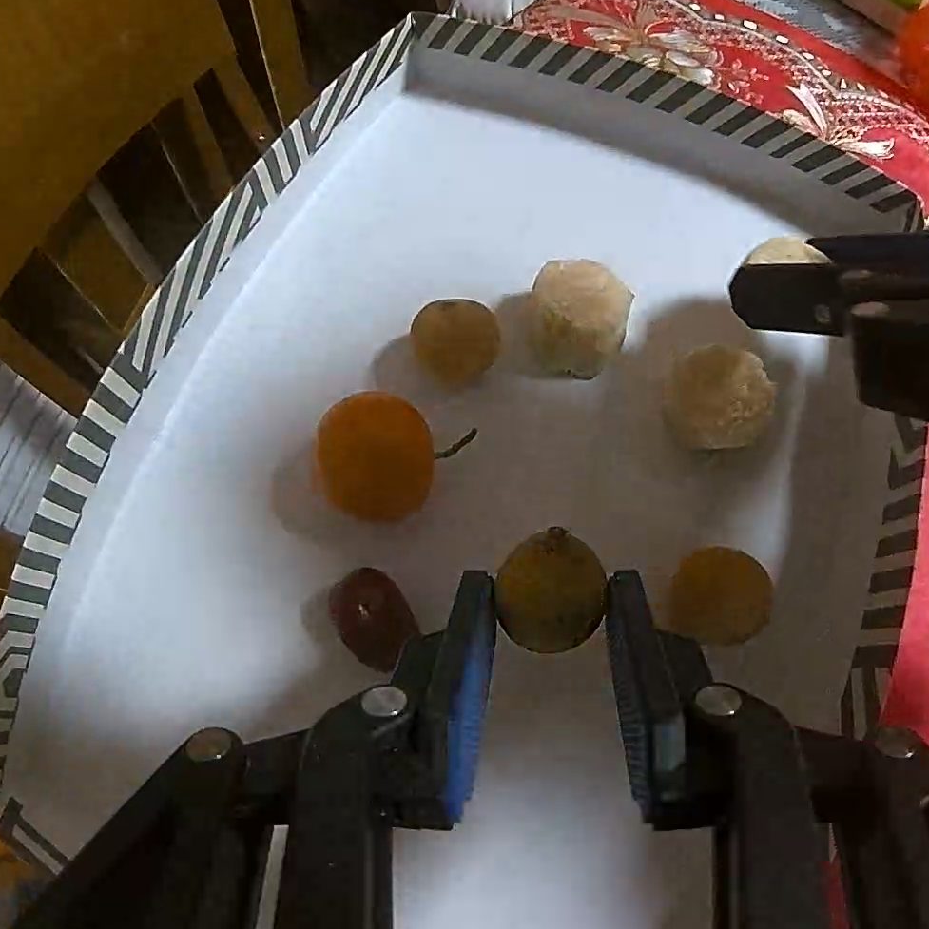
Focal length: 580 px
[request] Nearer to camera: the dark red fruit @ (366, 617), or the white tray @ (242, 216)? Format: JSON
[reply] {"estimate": "dark red fruit"}
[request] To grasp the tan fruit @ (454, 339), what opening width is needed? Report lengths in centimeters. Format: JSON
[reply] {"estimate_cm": 2.6}
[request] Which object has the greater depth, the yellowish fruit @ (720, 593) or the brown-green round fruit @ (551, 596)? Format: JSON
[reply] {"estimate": "yellowish fruit"}
